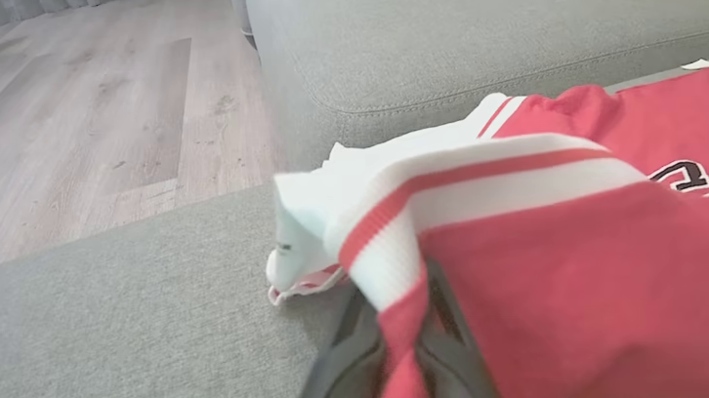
**How far away does the spot at pixel [451, 218] sit from the point where this was shot? Roughly is fine. Tell me briefly.**
It's 4 inches away.

**Given the spot at pixel [87, 38] and the spot at pixel [13, 29], return the one closer to the camera. Tell me briefly.**
The spot at pixel [87, 38], it seems.

**Is the spot at pixel [145, 326] more remote from the camera than the spot at pixel [143, 381]?**
Yes.

**Taking 40 inches as the threshold, is the spot at pixel [360, 98] beyond it from the camera?**
No.

**Along the viewing direction, how far away is the spot at pixel [665, 380]? Roughly is fine. Tell me briefly.**
Roughly 4 inches.

